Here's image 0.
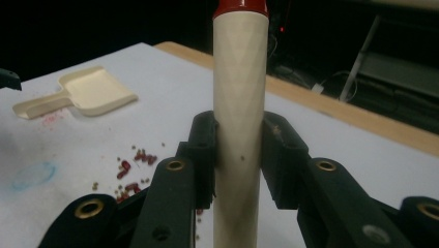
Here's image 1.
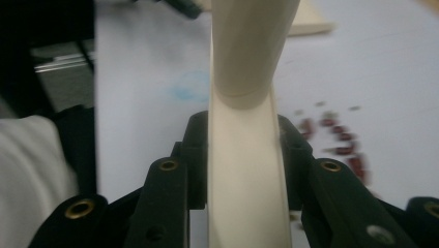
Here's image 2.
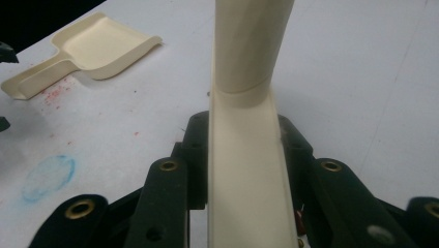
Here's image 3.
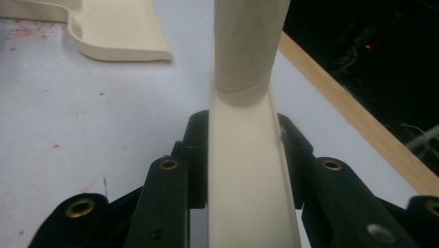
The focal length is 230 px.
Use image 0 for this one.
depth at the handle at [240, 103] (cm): 9.0
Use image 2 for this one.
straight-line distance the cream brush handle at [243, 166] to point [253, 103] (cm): 3.1
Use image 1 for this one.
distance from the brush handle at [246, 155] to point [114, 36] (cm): 27.9
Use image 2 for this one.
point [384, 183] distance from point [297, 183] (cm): 10.7
